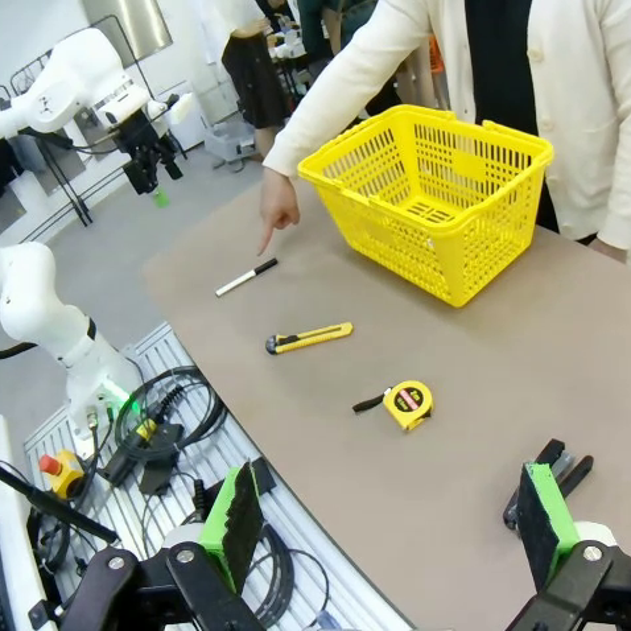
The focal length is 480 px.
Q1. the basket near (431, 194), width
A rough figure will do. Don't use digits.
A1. three hundred ninety-one millimetres

